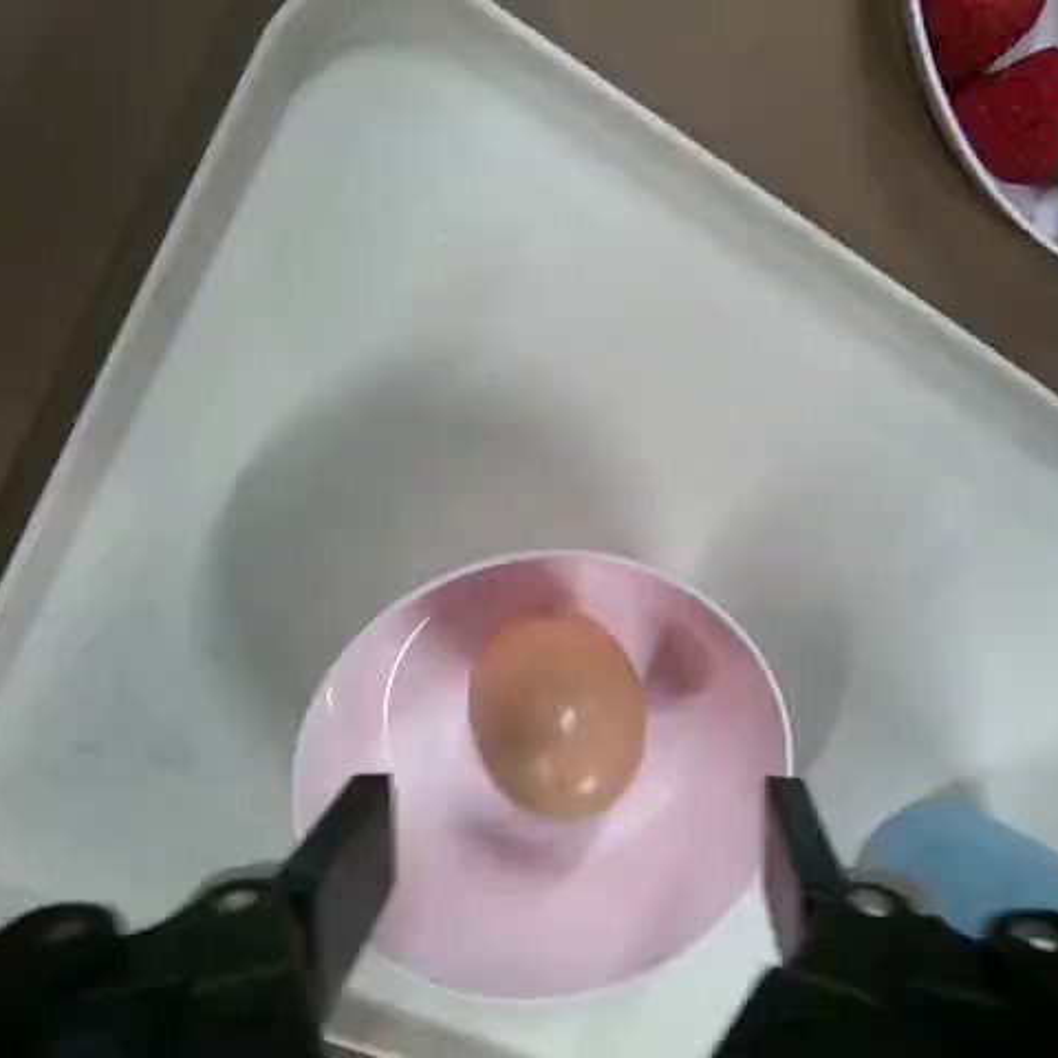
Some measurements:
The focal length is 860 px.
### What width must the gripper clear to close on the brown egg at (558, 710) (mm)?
44 millimetres

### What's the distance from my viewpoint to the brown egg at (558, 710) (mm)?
197 millimetres

